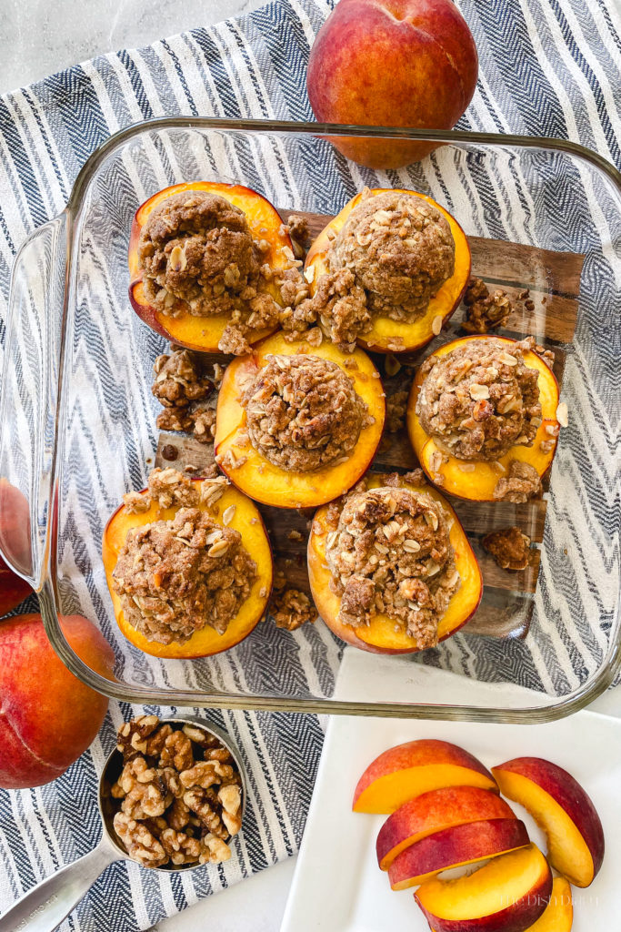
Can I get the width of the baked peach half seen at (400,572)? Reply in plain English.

Probably around 2.8in.

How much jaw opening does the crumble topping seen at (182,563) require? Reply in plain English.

2.2in

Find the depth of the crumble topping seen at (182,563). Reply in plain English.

The camera is 18.5in from the crumble topping seen at (182,563).

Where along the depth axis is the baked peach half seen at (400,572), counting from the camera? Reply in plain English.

It's roughly 18.7in from the lens.

